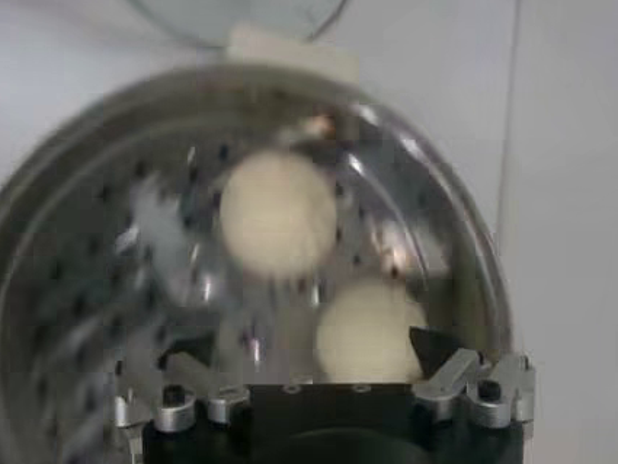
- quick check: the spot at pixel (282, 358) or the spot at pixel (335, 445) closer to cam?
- the spot at pixel (335, 445)
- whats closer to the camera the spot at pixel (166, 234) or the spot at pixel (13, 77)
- the spot at pixel (166, 234)
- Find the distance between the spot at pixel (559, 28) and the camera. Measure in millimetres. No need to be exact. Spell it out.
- six hundred twenty-three millimetres
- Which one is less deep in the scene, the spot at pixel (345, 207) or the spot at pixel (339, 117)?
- the spot at pixel (339, 117)
